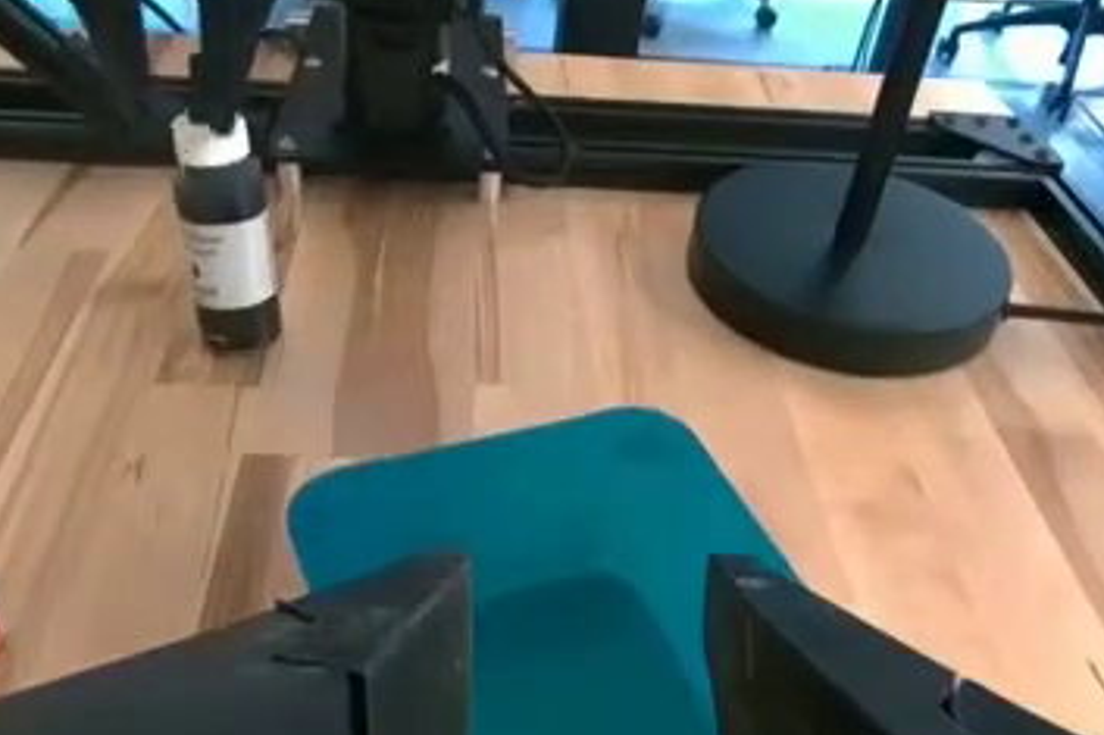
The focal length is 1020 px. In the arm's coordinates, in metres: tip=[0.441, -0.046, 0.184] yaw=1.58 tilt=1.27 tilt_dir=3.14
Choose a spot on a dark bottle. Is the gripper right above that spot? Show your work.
Dark bottle: pixel (217, 192)
Spot straight below the gripper: below the image
Offset right in the image ≈ -0.115 m
Offset up in the image ≈ 0.278 m
Image right, in the arm's axes = (cos(yaw), sin(yaw)) = (cos(1.58), sin(1.58)) = (-0.009, 1.000)
Image up, in the arm's axes = (-sin(yaw), cos(yaw)) = (-1.000, -0.009)
Move = offset right × image right + offset up × image up = -0.115 × (-0.009, 1.000) + 0.278 × (-1.000, -0.009) = (-0.277, -0.118) m
New position = tip + move = (0.441, -0.046) + (-0.277, -0.118) = (0.164, -0.164) m
Length of the move = √((-0.277)² + (-0.118)²) = 0.301 m
Lined up (within 0.02 m)? 0.301 ≥ 0.02, so no
